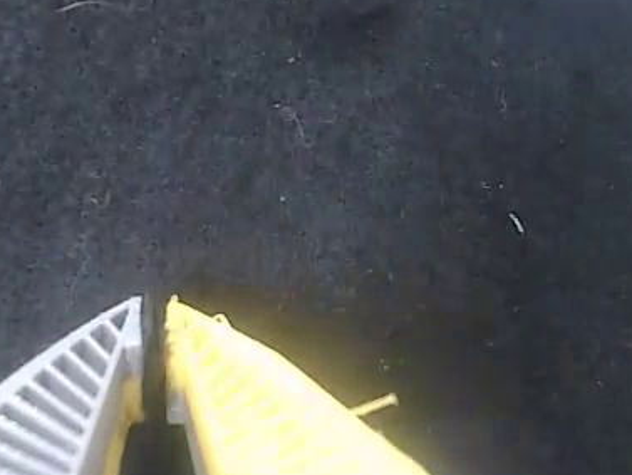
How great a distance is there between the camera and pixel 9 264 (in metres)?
0.144

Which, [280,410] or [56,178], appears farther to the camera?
[56,178]

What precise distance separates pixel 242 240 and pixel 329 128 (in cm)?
2.9

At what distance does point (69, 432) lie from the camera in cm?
10.0

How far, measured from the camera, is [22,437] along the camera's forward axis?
0.097 metres

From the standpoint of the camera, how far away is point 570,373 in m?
0.150

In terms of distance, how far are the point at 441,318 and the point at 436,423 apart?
19 millimetres

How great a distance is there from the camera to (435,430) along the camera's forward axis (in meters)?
0.146

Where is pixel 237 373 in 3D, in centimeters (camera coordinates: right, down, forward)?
(-1.2, 2.1, 11.6)

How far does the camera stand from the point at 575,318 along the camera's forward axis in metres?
0.152

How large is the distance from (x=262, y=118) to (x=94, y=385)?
2.66 inches

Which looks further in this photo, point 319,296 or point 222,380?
point 319,296

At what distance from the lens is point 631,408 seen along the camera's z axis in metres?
0.150

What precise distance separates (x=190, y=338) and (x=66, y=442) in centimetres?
3.2

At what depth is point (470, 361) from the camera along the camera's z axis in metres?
0.149

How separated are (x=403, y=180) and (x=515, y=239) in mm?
24

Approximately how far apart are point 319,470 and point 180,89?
0.291 feet

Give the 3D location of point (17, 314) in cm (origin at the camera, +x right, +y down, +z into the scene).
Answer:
(-5.7, 1.5, 14.2)

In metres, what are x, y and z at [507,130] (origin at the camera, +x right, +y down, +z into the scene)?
(0.038, -0.022, 0.158)

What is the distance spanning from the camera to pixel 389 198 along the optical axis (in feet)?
0.505

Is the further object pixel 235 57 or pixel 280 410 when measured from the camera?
pixel 235 57
